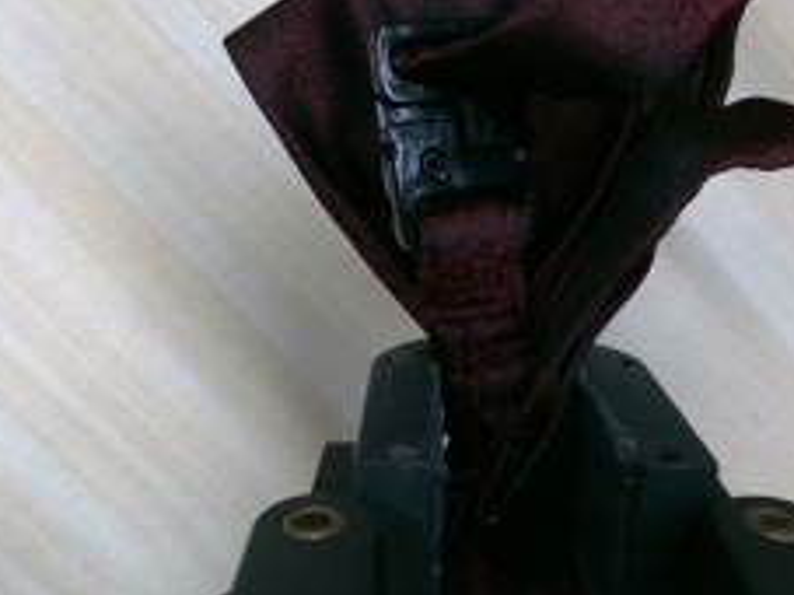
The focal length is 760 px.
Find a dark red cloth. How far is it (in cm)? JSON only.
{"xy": [610, 40], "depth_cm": 8.1}
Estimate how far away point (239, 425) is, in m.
0.15
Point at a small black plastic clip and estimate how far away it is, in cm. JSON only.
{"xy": [456, 152], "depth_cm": 9.1}
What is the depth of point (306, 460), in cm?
15.1
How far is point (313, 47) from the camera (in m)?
0.10
